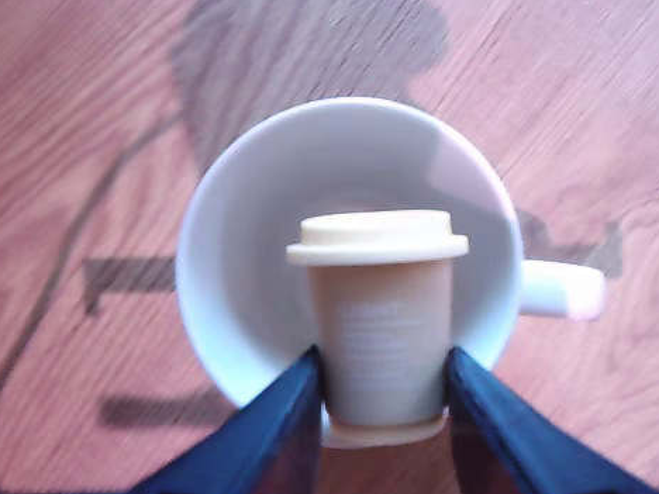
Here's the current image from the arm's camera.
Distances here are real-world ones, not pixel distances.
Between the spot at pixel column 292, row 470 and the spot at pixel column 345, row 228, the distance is 4.1 centimeters.
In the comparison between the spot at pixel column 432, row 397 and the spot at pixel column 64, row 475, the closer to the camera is the spot at pixel column 432, row 397.
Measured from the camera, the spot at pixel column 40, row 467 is 23.1 centimeters away.
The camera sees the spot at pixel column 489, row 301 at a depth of 15.7 centimeters.
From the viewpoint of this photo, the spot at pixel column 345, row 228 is 11.0 centimeters away.
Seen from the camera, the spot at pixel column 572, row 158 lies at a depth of 22.9 centimeters.
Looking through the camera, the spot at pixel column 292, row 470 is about 10.5 centimeters away.
